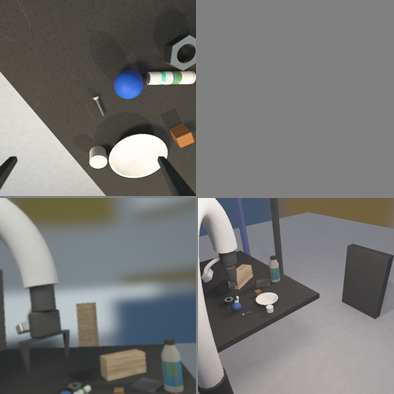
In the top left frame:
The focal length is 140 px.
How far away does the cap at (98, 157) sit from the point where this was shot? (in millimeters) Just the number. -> 243
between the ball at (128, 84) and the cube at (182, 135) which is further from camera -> cube
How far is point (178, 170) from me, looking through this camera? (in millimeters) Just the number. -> 300
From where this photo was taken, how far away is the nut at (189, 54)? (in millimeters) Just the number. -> 191
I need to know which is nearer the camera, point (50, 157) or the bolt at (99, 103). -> bolt at (99, 103)
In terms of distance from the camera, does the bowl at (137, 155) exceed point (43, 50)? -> Yes.
